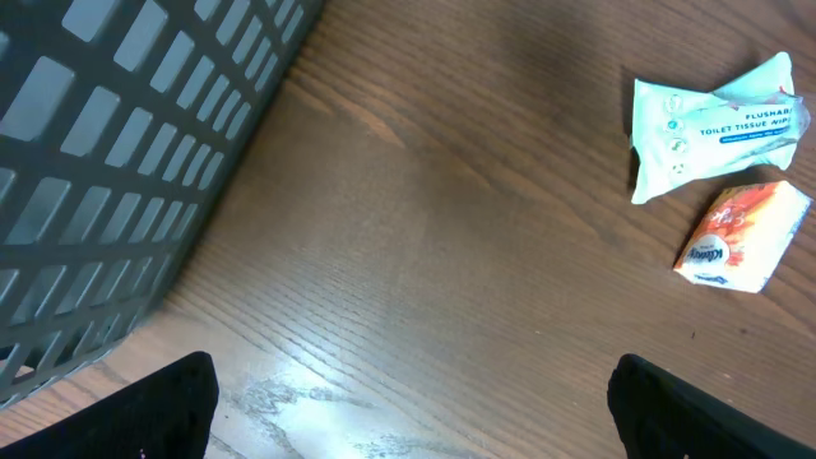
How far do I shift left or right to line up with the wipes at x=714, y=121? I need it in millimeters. right 204 millimeters
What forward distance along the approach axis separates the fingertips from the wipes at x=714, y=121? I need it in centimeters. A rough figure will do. 21 centimeters
